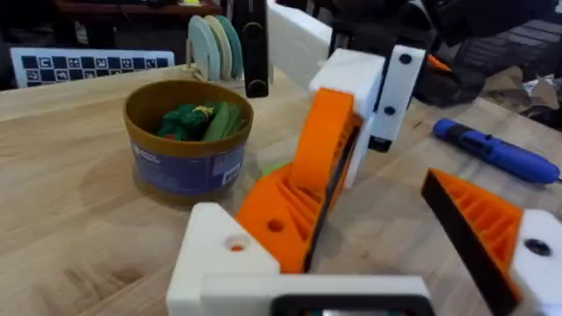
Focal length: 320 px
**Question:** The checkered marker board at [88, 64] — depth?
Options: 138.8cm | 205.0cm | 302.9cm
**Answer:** 138.8cm

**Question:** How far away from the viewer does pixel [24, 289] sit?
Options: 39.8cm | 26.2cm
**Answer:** 26.2cm

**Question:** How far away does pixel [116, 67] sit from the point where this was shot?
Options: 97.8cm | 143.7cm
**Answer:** 143.7cm

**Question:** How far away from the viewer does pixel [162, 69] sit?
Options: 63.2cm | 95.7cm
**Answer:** 63.2cm

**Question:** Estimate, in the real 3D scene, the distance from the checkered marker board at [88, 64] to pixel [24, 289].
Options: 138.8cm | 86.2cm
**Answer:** 138.8cm

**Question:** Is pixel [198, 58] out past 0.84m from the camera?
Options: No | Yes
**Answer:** No

